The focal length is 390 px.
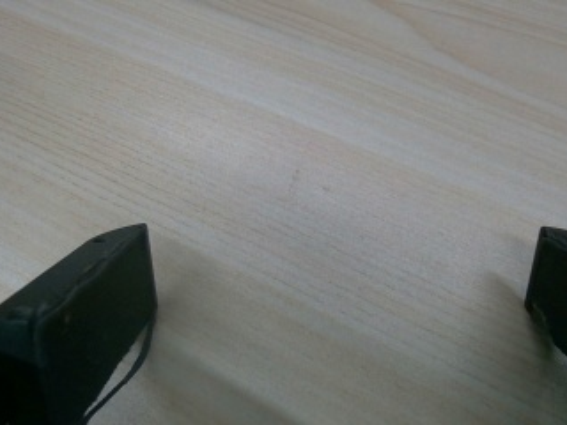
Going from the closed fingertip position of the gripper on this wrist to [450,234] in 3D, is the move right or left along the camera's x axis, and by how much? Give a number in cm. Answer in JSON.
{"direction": "right", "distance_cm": 3.1}

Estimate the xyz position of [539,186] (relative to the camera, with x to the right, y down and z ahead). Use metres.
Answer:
(0.076, -0.008, 0.110)

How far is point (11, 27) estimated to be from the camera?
152 mm

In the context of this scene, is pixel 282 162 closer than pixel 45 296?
No

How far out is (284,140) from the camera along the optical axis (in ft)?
0.40

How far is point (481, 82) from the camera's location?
0.424 feet

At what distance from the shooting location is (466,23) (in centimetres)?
14.3

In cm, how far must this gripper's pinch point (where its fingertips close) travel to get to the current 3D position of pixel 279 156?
3.0

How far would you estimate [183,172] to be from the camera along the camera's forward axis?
0.386 feet

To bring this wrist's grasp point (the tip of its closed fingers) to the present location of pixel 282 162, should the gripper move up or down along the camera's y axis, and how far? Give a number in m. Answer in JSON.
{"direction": "up", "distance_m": 0.022}

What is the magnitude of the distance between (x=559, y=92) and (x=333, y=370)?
11.9 centimetres

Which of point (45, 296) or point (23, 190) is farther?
point (23, 190)

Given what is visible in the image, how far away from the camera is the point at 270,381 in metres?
0.09

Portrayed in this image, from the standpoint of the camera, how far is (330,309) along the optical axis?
3.82 inches

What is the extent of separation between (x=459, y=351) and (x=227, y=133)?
90mm

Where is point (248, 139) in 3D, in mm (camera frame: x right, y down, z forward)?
(-11, -23, 122)

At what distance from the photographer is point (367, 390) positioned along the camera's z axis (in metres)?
0.09

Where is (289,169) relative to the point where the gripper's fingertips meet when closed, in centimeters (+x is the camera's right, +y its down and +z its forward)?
(-1.3, -2.0, 0.5)

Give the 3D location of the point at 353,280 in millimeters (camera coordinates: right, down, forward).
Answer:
(18, 18, 100)

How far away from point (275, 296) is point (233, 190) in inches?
1.35

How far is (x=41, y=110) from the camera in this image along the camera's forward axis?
0.431ft

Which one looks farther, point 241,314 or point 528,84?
point 528,84

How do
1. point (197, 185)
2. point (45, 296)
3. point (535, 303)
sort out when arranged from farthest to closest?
point (197, 185) → point (535, 303) → point (45, 296)

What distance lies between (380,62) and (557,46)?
0.221 ft

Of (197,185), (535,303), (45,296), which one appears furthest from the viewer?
(197,185)

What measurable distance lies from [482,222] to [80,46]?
151 millimetres
